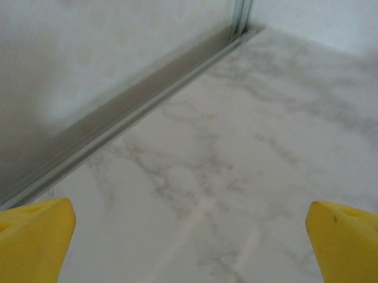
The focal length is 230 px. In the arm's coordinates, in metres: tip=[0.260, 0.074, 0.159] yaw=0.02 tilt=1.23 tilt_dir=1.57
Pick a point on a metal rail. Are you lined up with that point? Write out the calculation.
Metal rail: pixel (136, 109)
Spot straight below the gripper: (180, 279)
Offset right in the image ≈ -0.078 m
Offset up in the image ≈ 0.239 m
Image right, in the arm's axes = (cos(yaw), sin(yaw)) = (cos(0.02), sin(0.02)) = (1.000, 0.020)
Image up, in the arm's axes = (-sin(yaw), cos(yaw)) = (-0.020, 1.000)
Move = offset right × image right + offset up × image up = -0.078 × (1.000, 0.020) + 0.239 × (-0.020, 1.000) = (-0.083, 0.237) m
New position = tip + move = (0.260, 0.074) + (-0.083, 0.237) = (0.177, 0.311) m
Length of the move = √((-0.083)² + 0.237²) = 0.251 m
Lined up (within 0.02 m)? 0.251 ≥ 0.02, so no
